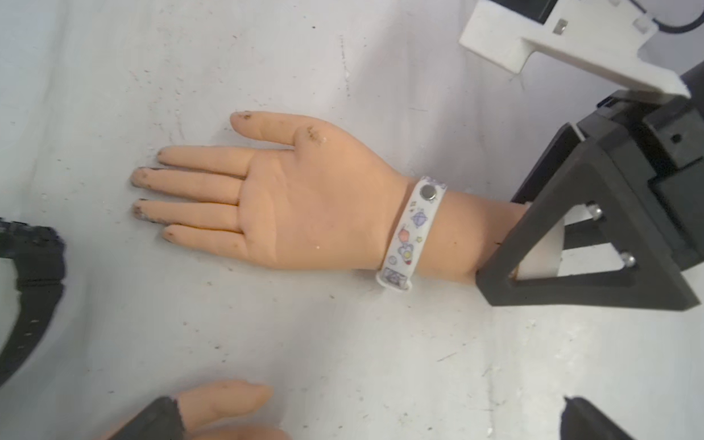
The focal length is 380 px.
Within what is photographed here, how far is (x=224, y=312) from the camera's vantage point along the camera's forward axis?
0.241 meters

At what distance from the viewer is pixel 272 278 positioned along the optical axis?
246mm

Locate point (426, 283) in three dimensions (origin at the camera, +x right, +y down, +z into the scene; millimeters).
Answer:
(48, 37, 242)

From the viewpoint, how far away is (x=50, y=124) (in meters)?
0.284

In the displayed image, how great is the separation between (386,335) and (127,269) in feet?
0.544

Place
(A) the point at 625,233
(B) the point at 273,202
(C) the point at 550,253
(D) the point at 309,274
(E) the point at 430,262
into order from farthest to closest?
(D) the point at 309,274 > (B) the point at 273,202 > (E) the point at 430,262 > (C) the point at 550,253 > (A) the point at 625,233

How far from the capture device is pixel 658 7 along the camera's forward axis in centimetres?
30.6

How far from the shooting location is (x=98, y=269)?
251mm

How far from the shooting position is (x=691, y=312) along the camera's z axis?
231 mm

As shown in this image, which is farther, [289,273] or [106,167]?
[106,167]

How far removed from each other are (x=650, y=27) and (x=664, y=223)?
0.067 metres

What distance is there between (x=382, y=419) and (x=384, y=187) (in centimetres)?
12.2

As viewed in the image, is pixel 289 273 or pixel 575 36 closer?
pixel 575 36

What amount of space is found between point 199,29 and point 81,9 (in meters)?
0.098

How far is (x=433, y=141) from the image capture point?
27.2 cm

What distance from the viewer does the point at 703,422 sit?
0.698ft

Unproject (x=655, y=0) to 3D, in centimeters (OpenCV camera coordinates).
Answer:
(26.4, -17.8, 30.8)

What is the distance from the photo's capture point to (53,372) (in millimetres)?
234

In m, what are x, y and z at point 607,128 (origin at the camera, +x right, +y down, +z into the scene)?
(0.099, -0.033, 0.141)

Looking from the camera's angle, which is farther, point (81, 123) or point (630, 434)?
point (81, 123)

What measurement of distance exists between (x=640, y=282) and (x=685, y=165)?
0.144 ft

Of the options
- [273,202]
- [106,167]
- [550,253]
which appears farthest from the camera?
[106,167]

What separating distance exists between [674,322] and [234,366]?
0.270 metres
